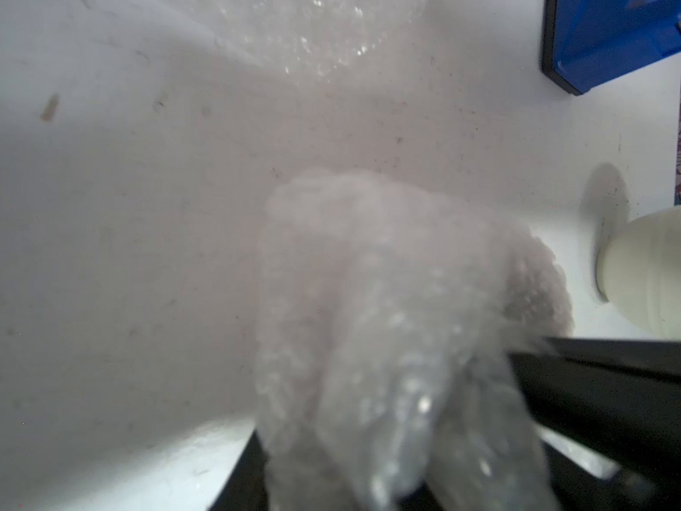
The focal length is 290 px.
Exercise: find the lateral displacement from the fingertips to the cream-white glossy bowl at (667, 272). I need it in inches.
10.7 in right

if the hand moves 7 in straight ahead, does it still fall short of the cream-white glossy bowl at (667, 272)
True or false?
False

